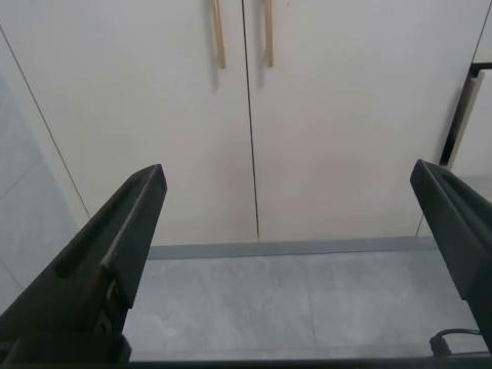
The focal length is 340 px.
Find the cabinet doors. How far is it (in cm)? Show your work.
Location: (241, 92)
Edges: (48, 124), (248, 115)
Span in the image = √((248 − 48)² + (124 − 115)²) = 200 px
Actual span ≈ 37.1 cm
Distance from the camera = focal length × actual span ÷ span in the image = 340 × 37.1 ÷ 200 = 63.1 cm
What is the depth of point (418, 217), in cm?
82.5
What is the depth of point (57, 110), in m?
0.60
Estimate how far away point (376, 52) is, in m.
0.56
